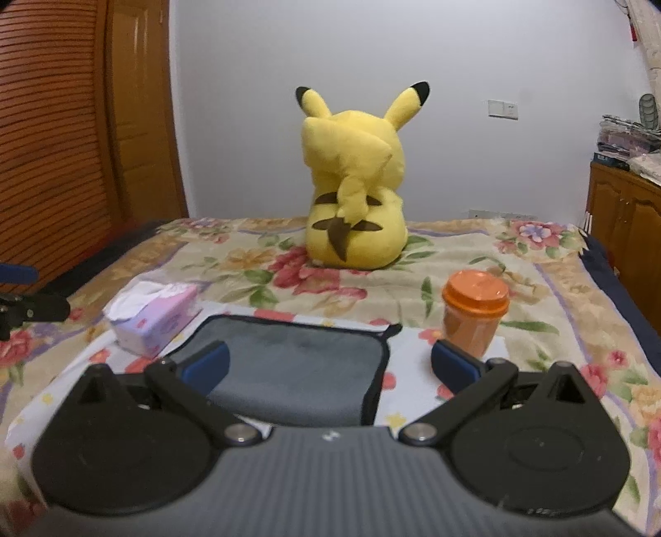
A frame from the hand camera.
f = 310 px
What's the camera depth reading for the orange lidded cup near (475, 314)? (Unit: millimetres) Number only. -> 295
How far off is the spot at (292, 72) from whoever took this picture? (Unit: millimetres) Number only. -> 1398
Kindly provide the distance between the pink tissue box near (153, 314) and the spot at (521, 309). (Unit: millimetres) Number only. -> 651
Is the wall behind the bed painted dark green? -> No, the wall behind the bed is a plain pale white or light grey.
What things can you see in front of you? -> I can see a yellow plush toy, a tissue box, a grey pouch with black edging, a cup with an orange lid, a printed cloth, a floral-covered bed and wooden furniture.
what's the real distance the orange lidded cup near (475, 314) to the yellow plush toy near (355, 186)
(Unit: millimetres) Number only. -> 379
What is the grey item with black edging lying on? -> It is lying on a white printed cloth spread over the bed.
